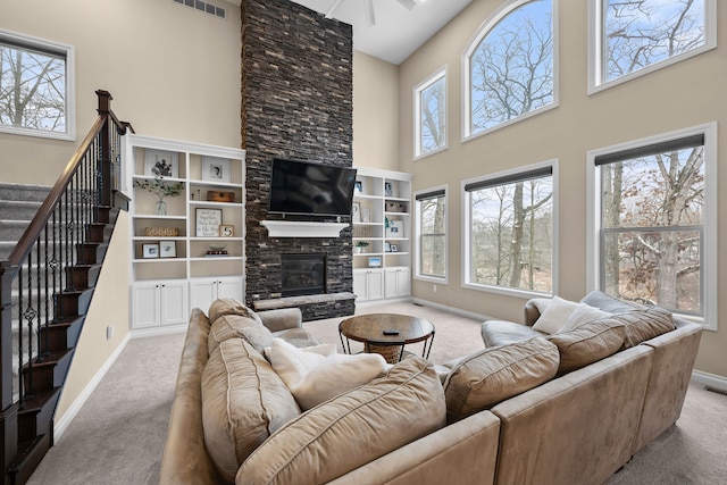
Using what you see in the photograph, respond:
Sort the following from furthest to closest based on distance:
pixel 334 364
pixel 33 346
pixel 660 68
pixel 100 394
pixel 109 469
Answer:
pixel 660 68, pixel 100 394, pixel 33 346, pixel 109 469, pixel 334 364

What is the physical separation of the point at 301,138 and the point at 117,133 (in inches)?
95.7

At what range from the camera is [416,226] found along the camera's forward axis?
6.41 metres

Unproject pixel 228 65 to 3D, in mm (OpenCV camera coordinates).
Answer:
(-2096, -2760, 5051)

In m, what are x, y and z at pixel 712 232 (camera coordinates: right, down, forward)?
(3.02, -0.09, 2.81)

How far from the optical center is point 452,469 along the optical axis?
952 millimetres

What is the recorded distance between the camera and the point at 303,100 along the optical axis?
17.5ft

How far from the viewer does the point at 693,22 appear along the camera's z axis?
3.00 m

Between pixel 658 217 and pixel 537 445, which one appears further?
pixel 658 217

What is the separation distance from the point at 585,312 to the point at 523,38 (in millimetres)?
4040

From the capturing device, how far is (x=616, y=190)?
11.7 feet

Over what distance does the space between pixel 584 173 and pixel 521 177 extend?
80 centimetres

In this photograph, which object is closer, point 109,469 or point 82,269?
point 109,469

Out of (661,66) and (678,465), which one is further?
(661,66)

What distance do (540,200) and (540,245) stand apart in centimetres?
61

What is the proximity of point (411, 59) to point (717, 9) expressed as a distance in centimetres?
450

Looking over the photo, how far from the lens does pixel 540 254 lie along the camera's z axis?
4.35 meters

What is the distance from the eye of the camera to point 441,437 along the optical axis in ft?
3.14

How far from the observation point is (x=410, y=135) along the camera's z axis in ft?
21.3

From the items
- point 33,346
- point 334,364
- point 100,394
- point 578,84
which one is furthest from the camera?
point 578,84

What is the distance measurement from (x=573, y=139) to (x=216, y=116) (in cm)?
492

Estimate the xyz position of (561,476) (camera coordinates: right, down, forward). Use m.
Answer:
(0.83, 0.97, 1.35)

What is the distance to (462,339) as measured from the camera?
4082mm
